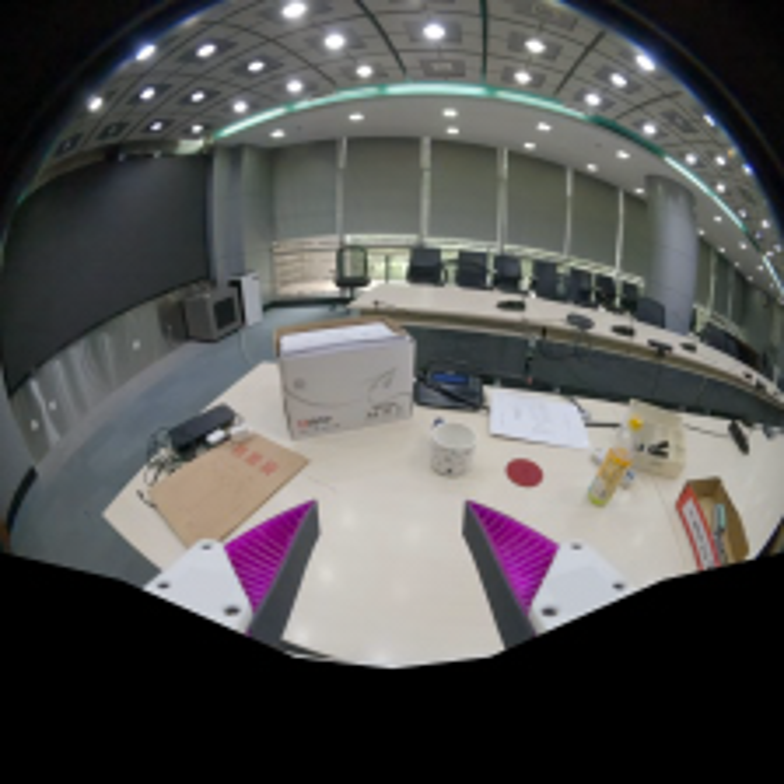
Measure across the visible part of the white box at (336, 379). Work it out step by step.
True size ≈ 30.1 cm
Endpoints: (281, 388), (409, 369)
Size in the image = √((409 − 281)² + (388 − 369)²) = 129 px
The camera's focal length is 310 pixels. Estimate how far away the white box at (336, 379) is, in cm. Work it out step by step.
Distance = focal length × true size ÷ size in the image = 310 × 30.1 ÷ 129 = 72.3 cm
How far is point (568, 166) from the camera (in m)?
3.719
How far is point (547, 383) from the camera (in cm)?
225.0
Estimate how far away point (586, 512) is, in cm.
50.6
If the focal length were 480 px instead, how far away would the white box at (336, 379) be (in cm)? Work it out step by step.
Distance = focal length × true size ÷ size in the image = 480 × 30.1 ÷ 129 = 112.0 cm
